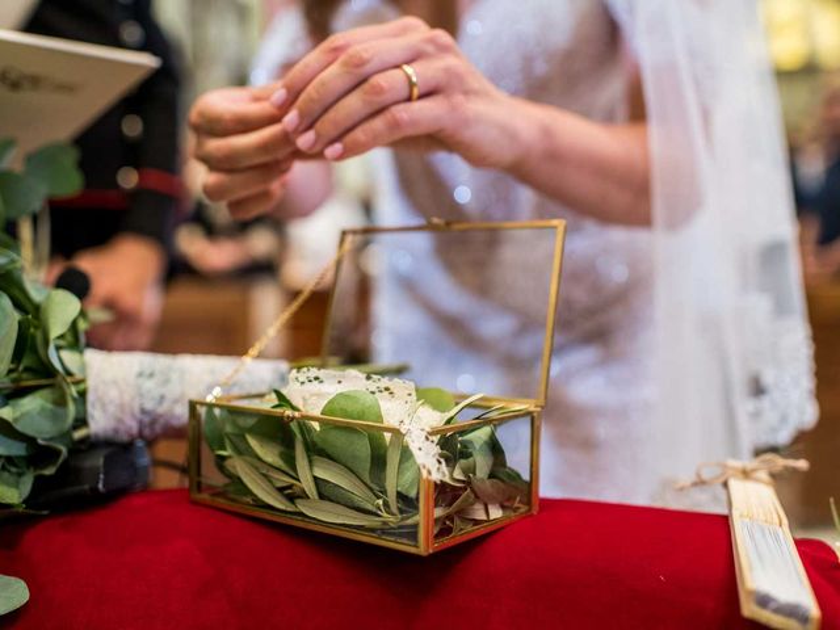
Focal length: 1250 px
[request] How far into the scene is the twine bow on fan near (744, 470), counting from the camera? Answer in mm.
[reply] 601 millimeters
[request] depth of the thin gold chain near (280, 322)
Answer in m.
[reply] 0.657 meters
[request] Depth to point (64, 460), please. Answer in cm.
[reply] 59.1 centimeters
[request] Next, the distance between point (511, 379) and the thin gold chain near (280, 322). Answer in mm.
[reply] 331 millimeters
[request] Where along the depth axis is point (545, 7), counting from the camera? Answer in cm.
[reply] 89.0 centimeters
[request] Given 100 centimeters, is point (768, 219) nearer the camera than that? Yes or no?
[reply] yes
